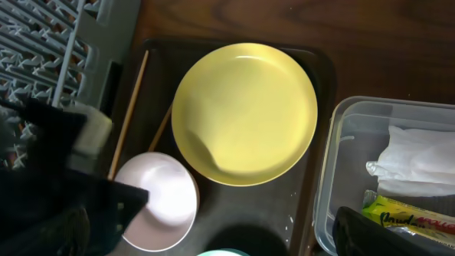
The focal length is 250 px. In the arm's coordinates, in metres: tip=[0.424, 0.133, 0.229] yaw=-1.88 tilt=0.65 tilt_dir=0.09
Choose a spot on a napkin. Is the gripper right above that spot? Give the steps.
Napkin: at (413, 156)
Going straight down, the gripper lands at: (260, 194)
Error right in the image ≈ 0.155 m
Error up in the image ≈ 0.042 m
Image right, in the arm's axes = (cos(yaw), sin(yaw)) = (cos(-1.88), sin(-1.88)) = (-0.304, -0.953)
Image up, in the arm's axes = (-sin(yaw), cos(yaw)) = (0.953, -0.304)
Move = error right · image right + error up · image up = 0.155 · (-0.304, -0.953) + 0.042 · (0.953, -0.304) = (-0.007, -0.160) m
Goal = tip + move = (0.424, 0.133) + (-0.007, -0.160) = (0.417, -0.027) m
Distance to move = √((-0.007)² + (-0.160)²) = 0.160 m
Lined up (within 0.02 m)? 0.160 ≥ 0.02, so no
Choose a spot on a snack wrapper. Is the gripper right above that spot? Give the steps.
Snack wrapper: at (405, 211)
Going straight down, the gripper lands at: (260, 194)
Error right in the image ≈ 0.150 m
Error up in the image ≈ -0.013 m
Image right, in the arm's axes = (cos(yaw), sin(yaw)) = (cos(-1.88), sin(-1.88)) = (-0.304, -0.953)
Image up, in the arm's axes = (-sin(yaw), cos(yaw)) = (0.953, -0.304)
Move = error right · image right + error up · image up = 0.150 · (-0.304, -0.953) + (-0.013) · (0.953, -0.304) = (-0.058, -0.139) m
Goal = tip + move = (0.424, 0.133) + (-0.058, -0.139) = (0.366, -0.006) m
Distance to move = √((-0.058)² + (-0.139)²) = 0.151 m
Lined up (within 0.02 m)? 0.151 ≥ 0.02, so no
